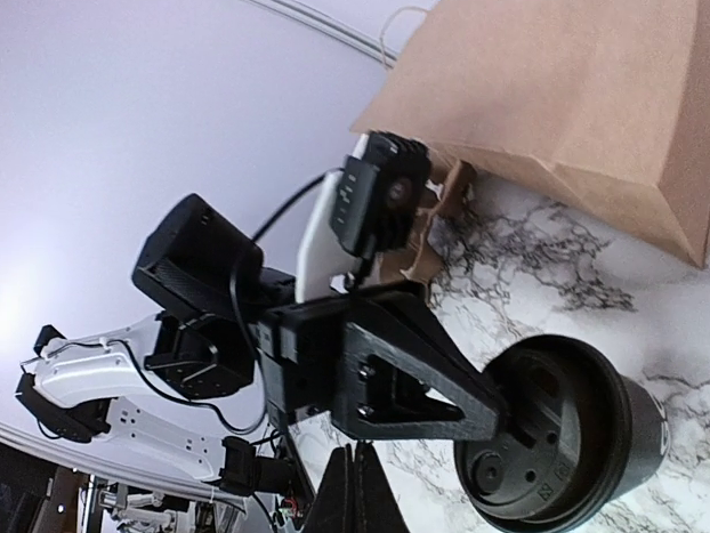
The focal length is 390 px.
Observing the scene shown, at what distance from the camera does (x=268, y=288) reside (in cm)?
24.2

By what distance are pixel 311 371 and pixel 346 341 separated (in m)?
0.023

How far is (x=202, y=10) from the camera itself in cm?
60.2

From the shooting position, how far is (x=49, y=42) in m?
0.498

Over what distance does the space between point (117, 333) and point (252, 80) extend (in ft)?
1.779

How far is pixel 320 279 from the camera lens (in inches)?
7.65

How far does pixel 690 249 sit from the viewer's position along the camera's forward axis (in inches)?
6.27

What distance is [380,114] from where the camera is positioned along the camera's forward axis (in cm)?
33.4

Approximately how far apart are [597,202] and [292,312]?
16.8 centimetres

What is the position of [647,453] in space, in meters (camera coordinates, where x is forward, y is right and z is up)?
(0.131, 0.134, -0.085)

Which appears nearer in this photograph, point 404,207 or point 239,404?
point 404,207

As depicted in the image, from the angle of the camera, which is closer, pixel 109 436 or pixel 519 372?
pixel 519 372

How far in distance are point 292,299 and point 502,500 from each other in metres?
0.154

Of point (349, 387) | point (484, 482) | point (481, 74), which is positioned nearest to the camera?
point (484, 482)

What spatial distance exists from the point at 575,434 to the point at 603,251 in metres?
0.187

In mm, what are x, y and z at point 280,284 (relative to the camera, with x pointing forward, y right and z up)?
(245, -47, -11)

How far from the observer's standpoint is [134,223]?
620 mm

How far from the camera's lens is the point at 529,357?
0.144m

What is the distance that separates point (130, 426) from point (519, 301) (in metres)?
0.462

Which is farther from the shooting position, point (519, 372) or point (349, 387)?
point (349, 387)

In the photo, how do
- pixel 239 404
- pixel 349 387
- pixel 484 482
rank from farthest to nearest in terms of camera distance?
pixel 239 404 → pixel 349 387 → pixel 484 482

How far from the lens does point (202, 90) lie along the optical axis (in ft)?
2.068

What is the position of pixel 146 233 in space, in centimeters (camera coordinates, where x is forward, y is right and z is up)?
(62.9, -36.8, 5.8)
